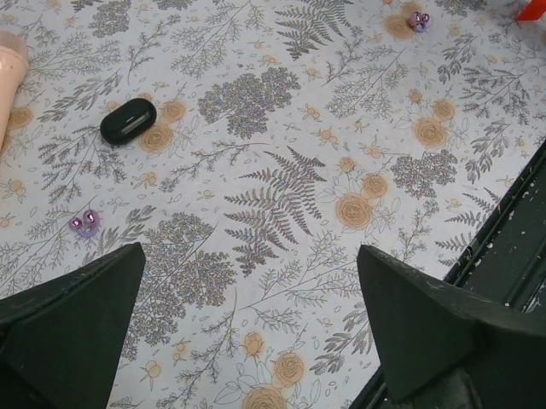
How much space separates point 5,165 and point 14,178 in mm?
20

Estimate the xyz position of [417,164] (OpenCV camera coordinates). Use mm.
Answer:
(167, -46, 433)

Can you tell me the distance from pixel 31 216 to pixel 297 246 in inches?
10.96

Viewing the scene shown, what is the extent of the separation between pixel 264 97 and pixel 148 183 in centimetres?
17.5

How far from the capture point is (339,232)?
0.392 metres

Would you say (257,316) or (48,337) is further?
(257,316)

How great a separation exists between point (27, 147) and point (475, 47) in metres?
0.584

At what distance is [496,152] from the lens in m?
0.449

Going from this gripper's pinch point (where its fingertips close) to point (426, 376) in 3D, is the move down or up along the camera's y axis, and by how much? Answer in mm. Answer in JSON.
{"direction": "down", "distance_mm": 22}

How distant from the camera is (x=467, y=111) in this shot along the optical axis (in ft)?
1.541

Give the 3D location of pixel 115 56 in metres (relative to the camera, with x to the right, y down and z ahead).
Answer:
(-0.199, -0.187, 0.453)

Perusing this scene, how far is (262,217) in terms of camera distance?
0.390 metres

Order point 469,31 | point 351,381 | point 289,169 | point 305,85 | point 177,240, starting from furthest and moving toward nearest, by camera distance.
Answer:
point 469,31 → point 305,85 → point 289,169 → point 177,240 → point 351,381

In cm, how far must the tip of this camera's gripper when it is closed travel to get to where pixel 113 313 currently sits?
5.6

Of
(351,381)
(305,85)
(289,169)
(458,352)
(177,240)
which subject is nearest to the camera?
(458,352)

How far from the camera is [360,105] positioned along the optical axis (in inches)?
18.06

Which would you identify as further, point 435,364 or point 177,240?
point 177,240

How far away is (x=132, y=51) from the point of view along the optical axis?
1.505 feet

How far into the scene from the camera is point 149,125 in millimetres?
413

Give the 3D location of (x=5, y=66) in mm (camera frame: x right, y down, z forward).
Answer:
(-297, -153, 389)

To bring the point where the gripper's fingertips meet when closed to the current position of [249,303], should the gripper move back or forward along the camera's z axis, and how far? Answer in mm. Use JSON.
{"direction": "forward", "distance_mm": 206}

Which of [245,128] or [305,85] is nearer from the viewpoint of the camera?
[245,128]

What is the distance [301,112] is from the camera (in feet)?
1.464

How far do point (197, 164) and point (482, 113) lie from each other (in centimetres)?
35.9

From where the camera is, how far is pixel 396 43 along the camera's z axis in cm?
50.4

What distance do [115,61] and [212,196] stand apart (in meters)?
0.223

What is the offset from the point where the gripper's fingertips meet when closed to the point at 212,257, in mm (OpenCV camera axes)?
(-51, 34, 220)
